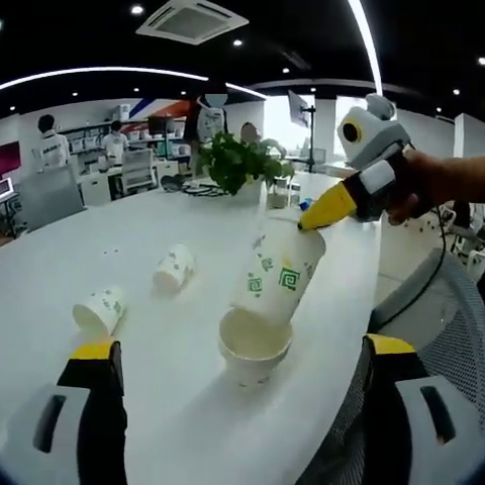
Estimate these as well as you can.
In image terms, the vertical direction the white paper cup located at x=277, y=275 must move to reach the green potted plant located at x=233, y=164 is up.
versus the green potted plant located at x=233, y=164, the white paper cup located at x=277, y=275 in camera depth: closer
